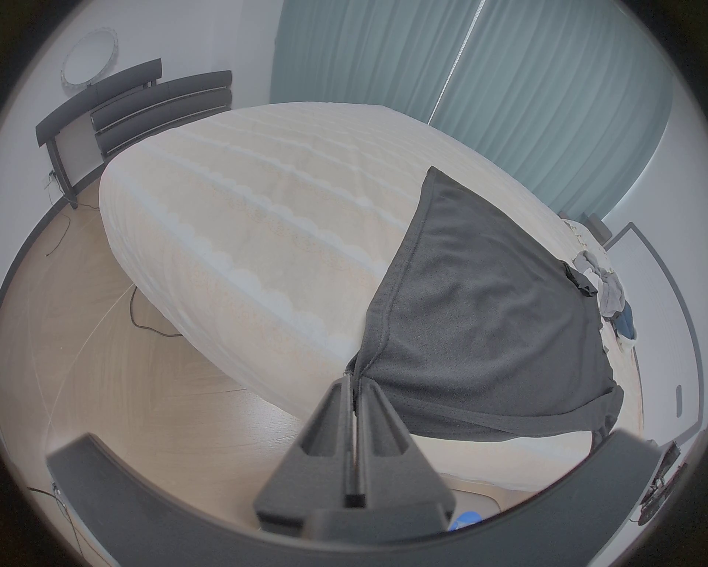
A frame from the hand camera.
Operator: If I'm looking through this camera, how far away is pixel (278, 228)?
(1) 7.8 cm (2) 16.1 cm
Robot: (2) 16.1 cm
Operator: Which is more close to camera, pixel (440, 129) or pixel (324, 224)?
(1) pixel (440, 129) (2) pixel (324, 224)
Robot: (2) pixel (324, 224)
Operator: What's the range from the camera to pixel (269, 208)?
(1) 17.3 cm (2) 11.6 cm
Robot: (1) 17.3 cm
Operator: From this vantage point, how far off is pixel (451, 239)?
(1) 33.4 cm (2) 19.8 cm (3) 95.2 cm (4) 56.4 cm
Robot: (2) 19.8 cm
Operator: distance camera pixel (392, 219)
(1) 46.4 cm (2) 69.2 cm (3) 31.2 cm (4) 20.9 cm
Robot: (4) 20.9 cm
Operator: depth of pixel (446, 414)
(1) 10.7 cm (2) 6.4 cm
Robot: (1) 10.7 cm
